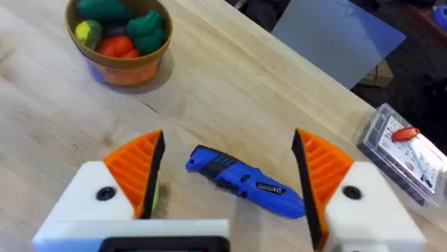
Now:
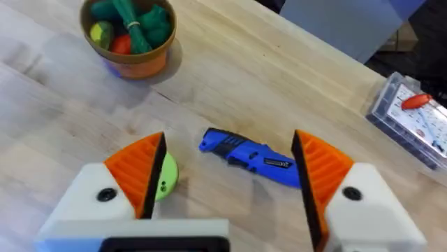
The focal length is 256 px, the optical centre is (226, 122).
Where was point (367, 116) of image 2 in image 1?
[358, 145]
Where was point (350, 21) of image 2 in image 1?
[334, 53]
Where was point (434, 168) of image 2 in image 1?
[422, 203]
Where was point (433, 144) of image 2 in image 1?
[422, 178]
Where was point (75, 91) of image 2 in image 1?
[49, 93]
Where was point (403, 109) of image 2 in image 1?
[393, 141]
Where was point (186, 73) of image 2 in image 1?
[177, 85]
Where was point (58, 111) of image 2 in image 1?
[25, 114]
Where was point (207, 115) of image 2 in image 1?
[195, 131]
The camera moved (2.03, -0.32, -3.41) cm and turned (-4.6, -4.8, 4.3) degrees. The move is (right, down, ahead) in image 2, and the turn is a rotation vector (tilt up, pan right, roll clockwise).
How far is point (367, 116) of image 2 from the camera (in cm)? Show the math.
Match in image 1: (358, 145)
Lens distortion: small
Corrected for the turn = (358, 145) rotated by (4.6, 4.8, -4.3) degrees = (387, 114)
Parallax in x = 387 - 367 = 20 px
Pixels from centre = 387 - 226 = 161 px
Depth = (focal length · move right - pixels from centre · move ahead) / parallax = (256 · 2.03 - 161 · (-3.41)) / 20 = (519.68 - (-549.01)) / 20 = 1068.69 / 20 = 53.4 cm
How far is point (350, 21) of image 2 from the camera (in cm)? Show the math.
Match in image 1: (334, 53)
Lens distortion: small
Corrected for the turn = (334, 53) rotated by (4.6, 4.8, -4.3) degrees = (357, 18)
Parallax in x = 357 - 350 = 7 px, too small to triangulate
Depth by eye ≈ 140.9 cm
